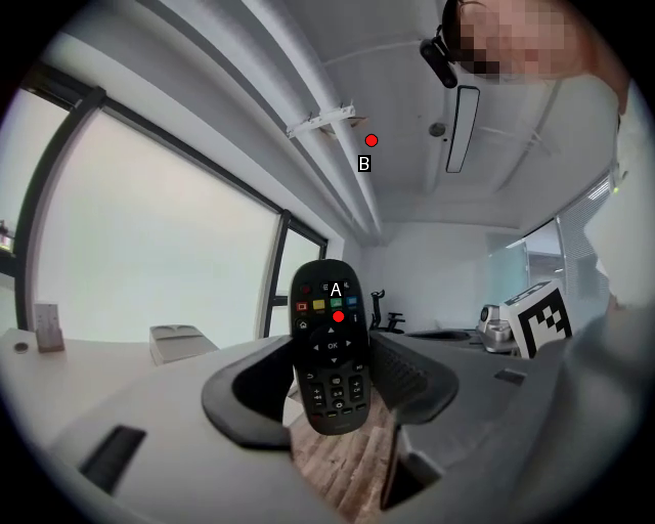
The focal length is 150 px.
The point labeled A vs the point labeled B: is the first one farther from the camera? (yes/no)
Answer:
No.
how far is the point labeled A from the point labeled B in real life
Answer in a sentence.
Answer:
The point labeled A lies at a distance from the point labeled B of about 266 cm.
